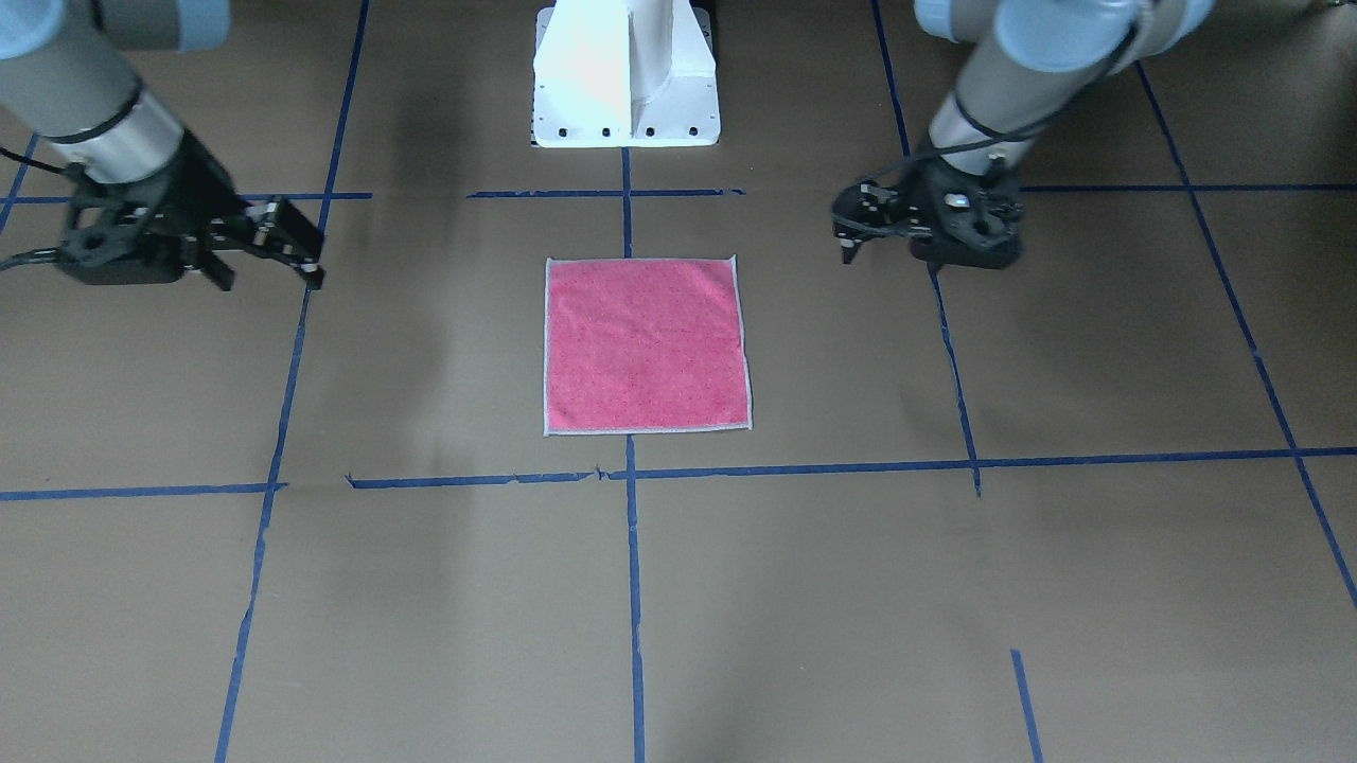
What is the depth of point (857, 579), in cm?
79.9
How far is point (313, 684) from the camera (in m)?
0.732
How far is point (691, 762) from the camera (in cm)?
72.0
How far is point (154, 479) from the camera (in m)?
0.810
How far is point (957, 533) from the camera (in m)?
0.823
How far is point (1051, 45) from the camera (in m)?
0.470
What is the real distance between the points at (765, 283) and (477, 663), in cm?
56.3
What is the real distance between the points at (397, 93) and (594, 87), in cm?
28.6
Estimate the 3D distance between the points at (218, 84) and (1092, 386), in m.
1.260
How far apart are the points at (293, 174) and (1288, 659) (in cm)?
132.0
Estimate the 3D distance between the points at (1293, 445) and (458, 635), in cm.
99.6
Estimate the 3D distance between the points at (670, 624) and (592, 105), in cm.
71.2
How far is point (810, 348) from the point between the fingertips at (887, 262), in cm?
18.7
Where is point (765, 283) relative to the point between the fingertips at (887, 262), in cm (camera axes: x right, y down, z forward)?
-10.2, -0.7, 19.9
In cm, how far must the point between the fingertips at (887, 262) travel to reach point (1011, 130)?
22.9
